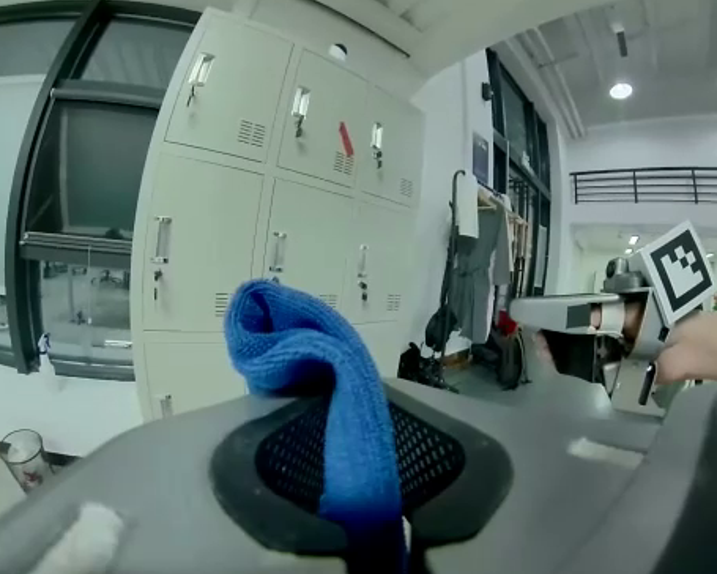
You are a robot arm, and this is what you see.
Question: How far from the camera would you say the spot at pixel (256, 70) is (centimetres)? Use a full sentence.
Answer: The camera sees the spot at pixel (256, 70) at a depth of 44.9 centimetres.

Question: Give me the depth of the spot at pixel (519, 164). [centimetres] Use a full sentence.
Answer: Measured from the camera, the spot at pixel (519, 164) is 307.4 centimetres away.

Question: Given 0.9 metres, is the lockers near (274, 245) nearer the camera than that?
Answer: Yes

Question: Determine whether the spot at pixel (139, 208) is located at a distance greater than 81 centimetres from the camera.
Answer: No

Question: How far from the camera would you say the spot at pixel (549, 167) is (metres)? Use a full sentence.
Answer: The estimated depth of the spot at pixel (549, 167) from the camera is 4.318 metres.

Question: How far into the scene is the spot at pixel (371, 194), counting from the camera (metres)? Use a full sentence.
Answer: The camera is separated from the spot at pixel (371, 194) by 0.748 metres.

